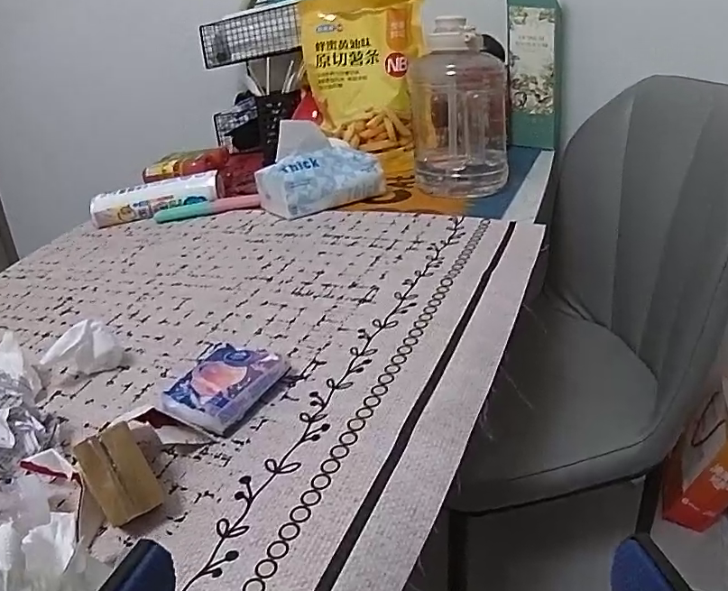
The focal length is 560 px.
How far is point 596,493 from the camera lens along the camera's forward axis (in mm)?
1120

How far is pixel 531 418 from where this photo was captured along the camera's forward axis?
76.1cm

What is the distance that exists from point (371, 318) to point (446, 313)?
59 mm

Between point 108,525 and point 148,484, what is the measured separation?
40 millimetres

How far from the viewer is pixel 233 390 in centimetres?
33.0

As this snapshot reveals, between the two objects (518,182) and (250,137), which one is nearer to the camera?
(518,182)

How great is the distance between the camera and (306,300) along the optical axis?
0.475 m

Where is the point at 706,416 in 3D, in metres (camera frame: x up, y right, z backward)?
(-0.241, 0.750, -1.028)

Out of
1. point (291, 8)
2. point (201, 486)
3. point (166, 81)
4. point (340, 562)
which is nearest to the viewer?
point (340, 562)

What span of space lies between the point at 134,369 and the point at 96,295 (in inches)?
7.59

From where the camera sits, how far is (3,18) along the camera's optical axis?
1416 millimetres

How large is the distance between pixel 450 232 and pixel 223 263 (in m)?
0.243

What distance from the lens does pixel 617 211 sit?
91.0 cm

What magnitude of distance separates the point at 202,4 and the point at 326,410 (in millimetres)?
1206

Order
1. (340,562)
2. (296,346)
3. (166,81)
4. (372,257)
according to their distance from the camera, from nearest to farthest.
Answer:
(340,562) → (296,346) → (372,257) → (166,81)

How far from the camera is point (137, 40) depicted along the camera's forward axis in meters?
1.285

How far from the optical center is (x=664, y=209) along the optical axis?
0.799 meters

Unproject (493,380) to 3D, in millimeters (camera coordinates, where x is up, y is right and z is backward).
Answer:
(-55, 86, -359)

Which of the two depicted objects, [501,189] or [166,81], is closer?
[501,189]

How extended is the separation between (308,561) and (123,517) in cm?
9.9

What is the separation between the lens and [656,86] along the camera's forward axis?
2.735 feet

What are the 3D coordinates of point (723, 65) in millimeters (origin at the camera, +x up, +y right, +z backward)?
(453, 642, -802)

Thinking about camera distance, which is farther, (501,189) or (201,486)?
(501,189)
